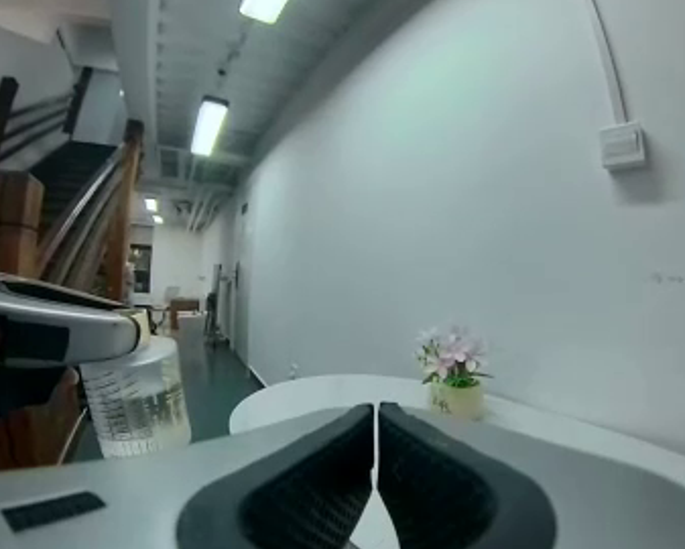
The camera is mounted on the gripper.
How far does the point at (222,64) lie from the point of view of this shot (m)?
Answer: 1.95 m
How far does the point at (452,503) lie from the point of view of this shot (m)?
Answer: 0.07 m
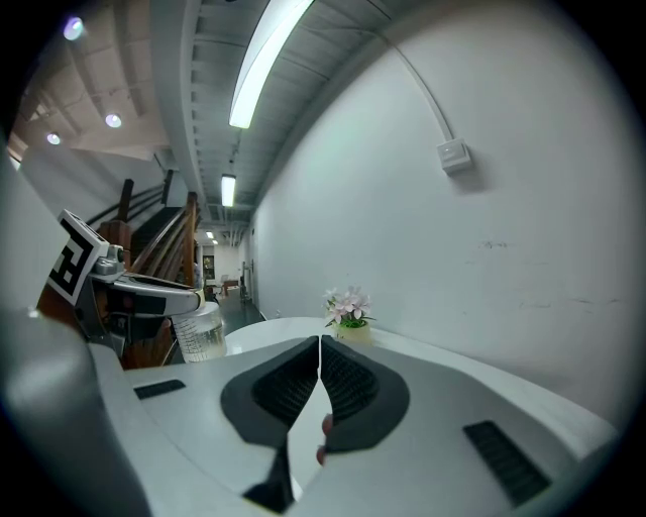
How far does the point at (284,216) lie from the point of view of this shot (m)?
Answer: 1.49 m
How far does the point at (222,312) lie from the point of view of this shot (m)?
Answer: 2.91 m
